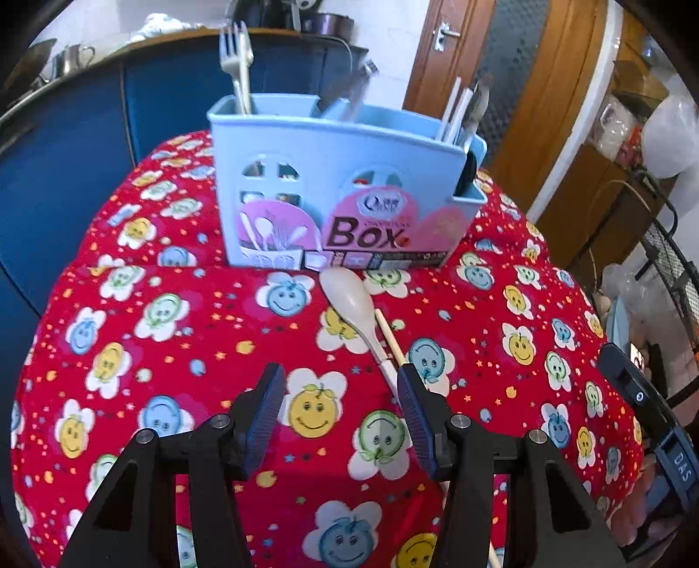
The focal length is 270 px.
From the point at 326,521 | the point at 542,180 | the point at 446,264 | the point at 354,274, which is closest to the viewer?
the point at 326,521

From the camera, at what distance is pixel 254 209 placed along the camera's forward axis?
0.14 metres

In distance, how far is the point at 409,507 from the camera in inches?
4.08

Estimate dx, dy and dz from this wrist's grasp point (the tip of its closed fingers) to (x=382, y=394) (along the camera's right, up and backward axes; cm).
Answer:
(2.2, -1.8, -1.2)

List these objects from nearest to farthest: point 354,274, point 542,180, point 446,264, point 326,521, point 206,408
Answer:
point 326,521, point 206,408, point 354,274, point 446,264, point 542,180

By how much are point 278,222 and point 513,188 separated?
152.3cm

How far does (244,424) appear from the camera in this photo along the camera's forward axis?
7.6 cm

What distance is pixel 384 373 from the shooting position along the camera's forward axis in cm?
14.8

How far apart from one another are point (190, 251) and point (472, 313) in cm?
23.2

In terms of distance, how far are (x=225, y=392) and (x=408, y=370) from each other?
0.312 ft

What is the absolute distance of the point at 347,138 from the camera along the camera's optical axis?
4.63 inches

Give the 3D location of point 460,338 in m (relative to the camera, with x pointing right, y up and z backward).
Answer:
(0.080, -0.027, -0.171)

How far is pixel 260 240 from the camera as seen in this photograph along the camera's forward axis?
6.38 inches

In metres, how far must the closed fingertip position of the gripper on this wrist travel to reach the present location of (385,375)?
0.03

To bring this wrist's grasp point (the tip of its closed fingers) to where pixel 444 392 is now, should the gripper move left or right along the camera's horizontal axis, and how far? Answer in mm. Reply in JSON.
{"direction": "right", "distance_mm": 61}

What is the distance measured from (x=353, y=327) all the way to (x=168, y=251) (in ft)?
0.55

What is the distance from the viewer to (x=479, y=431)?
0.226ft

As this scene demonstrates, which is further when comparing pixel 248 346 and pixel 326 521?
pixel 248 346

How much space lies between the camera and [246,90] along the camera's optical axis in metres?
0.13

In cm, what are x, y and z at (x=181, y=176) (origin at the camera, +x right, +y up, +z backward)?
(-18.9, 14.3, -24.9)

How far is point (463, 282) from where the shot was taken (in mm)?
209

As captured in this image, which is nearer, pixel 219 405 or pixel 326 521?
pixel 326 521

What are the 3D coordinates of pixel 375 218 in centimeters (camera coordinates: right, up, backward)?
(2.0, 5.0, -16.1)

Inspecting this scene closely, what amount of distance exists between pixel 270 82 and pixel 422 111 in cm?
81.7

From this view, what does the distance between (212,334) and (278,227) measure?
7.5 centimetres

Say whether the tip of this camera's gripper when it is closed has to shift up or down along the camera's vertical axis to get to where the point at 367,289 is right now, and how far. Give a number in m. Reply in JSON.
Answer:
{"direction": "up", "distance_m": 0.042}

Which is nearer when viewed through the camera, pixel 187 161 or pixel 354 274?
pixel 354 274
